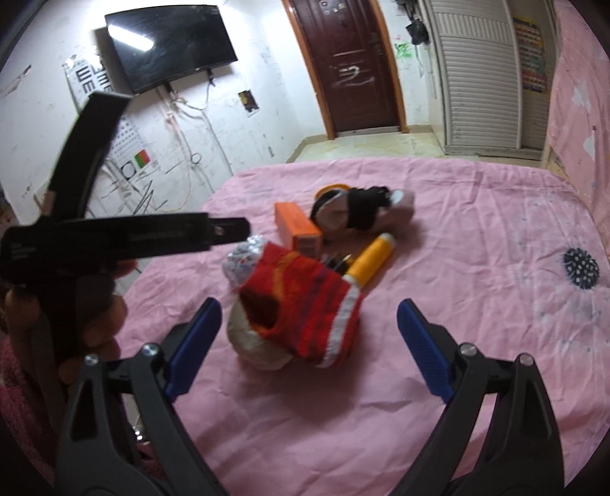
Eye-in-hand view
Operator: Measure the straight-line distance from the spot at (347, 377) to the spot at (190, 126). In m, please.
Robot: 1.401
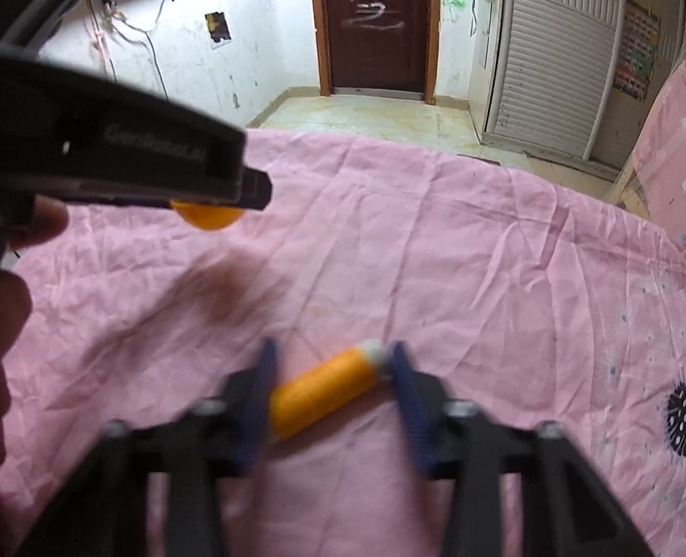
Operator: Measure the straight-line distance from the spot at (346, 257) to the spot at (153, 384). In m, please.
Robot: 0.115
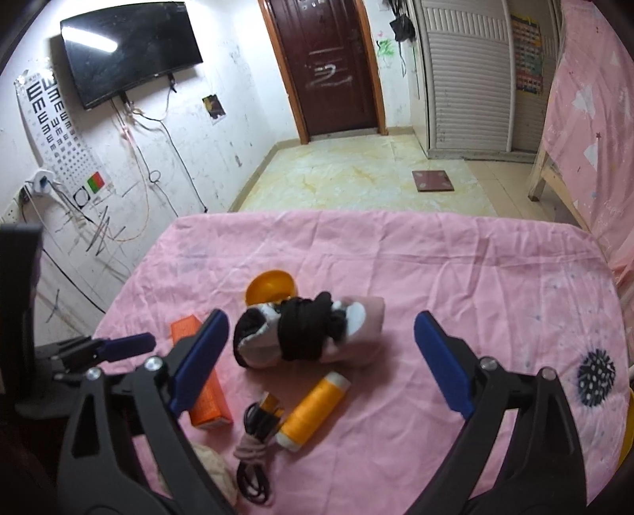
Operator: Measure the straight-line distance from the spot at (260, 58) to the spot at (389, 120). In m, please.
Robot: 1.422
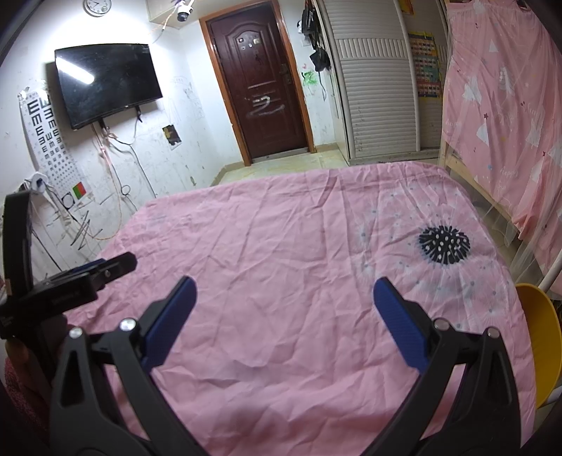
Operator: Measure the straight-line distance from the spot at (281, 167) to the spot at (235, 136). In m, please.
Robot: 0.694
